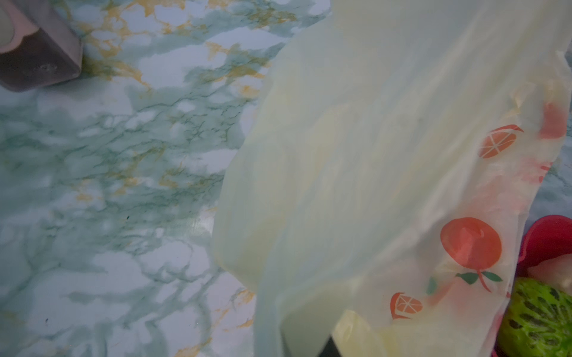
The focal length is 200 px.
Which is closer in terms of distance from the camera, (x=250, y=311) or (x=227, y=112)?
(x=250, y=311)

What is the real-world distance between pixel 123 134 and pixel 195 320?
0.181 meters

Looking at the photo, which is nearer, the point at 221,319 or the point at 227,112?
the point at 221,319

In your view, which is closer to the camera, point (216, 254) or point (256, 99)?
point (216, 254)

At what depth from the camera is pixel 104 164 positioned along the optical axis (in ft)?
0.631

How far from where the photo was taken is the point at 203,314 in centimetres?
18.0

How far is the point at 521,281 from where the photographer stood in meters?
0.184

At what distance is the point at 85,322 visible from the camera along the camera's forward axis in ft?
0.547

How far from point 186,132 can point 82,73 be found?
119mm

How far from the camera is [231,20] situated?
245 millimetres

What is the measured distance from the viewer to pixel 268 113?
0.741 ft

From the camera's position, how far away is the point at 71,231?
17.8 centimetres

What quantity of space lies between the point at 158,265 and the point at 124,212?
0.056 m

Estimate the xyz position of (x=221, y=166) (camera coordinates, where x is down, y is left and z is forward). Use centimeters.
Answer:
(0.0, 7.8, 20.9)

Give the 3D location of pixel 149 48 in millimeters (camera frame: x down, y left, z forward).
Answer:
(-122, 164, 222)

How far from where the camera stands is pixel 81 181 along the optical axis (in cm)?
18.7

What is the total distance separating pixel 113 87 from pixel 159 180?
106 millimetres

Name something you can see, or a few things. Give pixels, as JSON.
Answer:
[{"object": "plastic bag", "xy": [371, 154]}]
